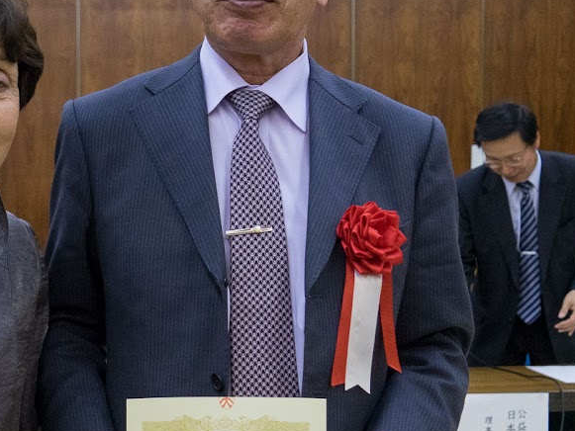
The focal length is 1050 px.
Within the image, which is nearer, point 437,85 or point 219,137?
point 219,137

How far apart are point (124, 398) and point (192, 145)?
32 centimetres

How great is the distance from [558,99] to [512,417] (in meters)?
4.45

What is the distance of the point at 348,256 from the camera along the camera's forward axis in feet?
4.02

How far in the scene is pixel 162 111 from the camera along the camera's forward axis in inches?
51.6

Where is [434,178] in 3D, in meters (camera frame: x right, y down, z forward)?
(0.18, -0.05, 1.36)

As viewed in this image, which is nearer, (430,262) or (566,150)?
(430,262)

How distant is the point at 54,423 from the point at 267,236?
34cm

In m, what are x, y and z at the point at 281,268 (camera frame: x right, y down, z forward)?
(-0.01, 0.06, 1.25)

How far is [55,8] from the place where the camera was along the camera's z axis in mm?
6300

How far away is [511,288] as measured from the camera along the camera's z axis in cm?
418

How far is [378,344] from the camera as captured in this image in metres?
1.28

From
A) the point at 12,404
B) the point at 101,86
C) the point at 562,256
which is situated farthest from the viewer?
the point at 101,86

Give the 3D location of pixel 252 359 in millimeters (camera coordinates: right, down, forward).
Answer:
(-40, 167, 1223)

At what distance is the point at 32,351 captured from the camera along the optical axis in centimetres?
124

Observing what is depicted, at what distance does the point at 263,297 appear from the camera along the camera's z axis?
1231 millimetres

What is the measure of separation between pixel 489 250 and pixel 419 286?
296 centimetres

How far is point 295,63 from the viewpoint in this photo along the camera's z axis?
135cm

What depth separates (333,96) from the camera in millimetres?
1347

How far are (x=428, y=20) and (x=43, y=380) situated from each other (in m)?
6.06

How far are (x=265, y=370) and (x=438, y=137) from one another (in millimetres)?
385

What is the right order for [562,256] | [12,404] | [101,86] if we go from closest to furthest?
[12,404]
[562,256]
[101,86]
